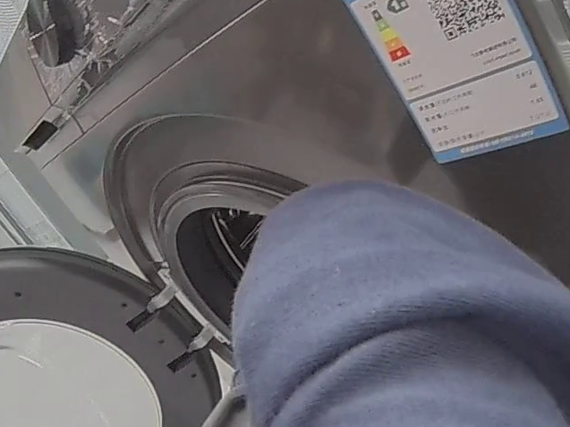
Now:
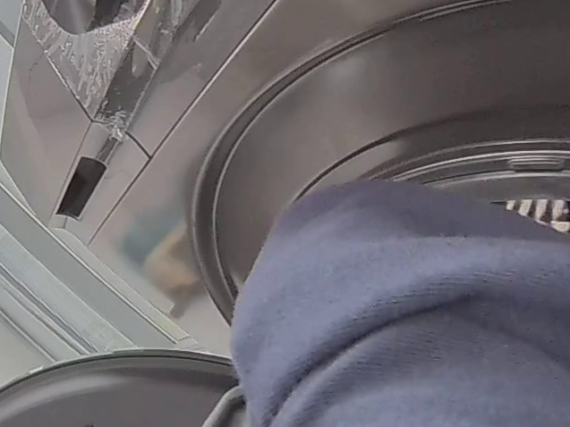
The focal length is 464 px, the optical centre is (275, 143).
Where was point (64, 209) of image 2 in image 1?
[29, 143]
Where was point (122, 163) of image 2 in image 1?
[67, 130]
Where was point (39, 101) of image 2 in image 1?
[24, 74]
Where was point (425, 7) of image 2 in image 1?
[211, 112]
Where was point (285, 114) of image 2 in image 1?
[155, 134]
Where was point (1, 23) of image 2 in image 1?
out of view
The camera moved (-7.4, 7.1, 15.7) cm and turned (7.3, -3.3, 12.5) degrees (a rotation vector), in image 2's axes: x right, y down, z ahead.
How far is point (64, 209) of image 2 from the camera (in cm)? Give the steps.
Match in image 1: (29, 143)
Lens distortion: too large to triangulate
Depth by eye ≈ 37.0 cm
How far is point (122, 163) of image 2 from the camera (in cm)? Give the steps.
Match in image 1: (67, 130)
Lens distortion: too large to triangulate
Depth by eye ≈ 28.4 cm
